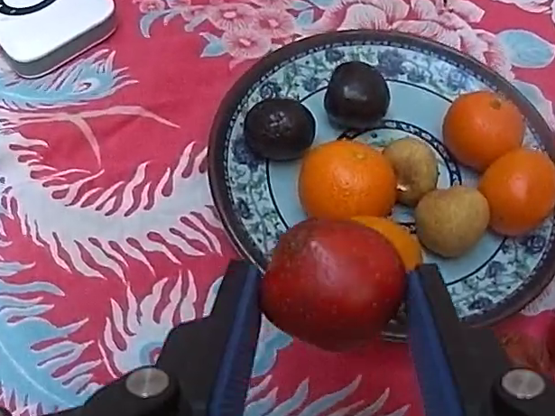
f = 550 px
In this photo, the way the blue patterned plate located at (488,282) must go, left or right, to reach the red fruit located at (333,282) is left.
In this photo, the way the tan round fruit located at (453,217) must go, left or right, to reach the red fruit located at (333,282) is left.
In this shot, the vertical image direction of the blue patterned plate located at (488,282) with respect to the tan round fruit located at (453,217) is down.
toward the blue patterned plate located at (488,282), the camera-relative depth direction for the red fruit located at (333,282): farther
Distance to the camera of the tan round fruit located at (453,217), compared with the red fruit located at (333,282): farther.
